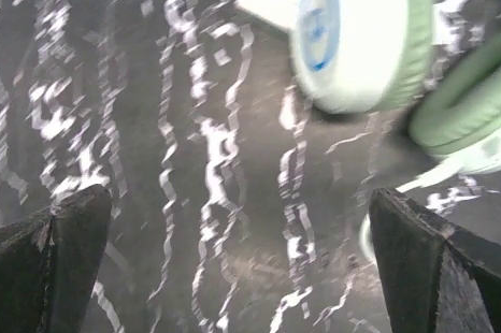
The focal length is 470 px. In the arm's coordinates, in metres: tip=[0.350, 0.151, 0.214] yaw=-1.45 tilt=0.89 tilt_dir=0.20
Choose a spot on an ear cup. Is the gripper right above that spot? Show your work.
Ear cup: at (500, 77)
Spot straight below the gripper: (276, 168)
Offset right in the image ~ 0.125 m
Offset up in the image ~ 0.051 m
Image right, in the arm's axes = (cos(yaw), sin(yaw)) = (cos(-1.45), sin(-1.45)) = (0.121, -0.993)
Image up, in the arm's axes = (-sin(yaw), cos(yaw)) = (0.993, 0.121)
Move = offset right * image right + offset up * image up = 0.125 * (0.121, -0.993) + 0.051 * (0.993, 0.121) = (0.066, -0.118) m
New position = tip + move = (0.350, 0.151) + (0.066, -0.118) = (0.416, 0.033) m
Length of the move = sqrt(0.066**2 + (-0.118)**2) = 0.135 m
Lined up (within 0.02 m)? 0.135 >= 0.02, so no
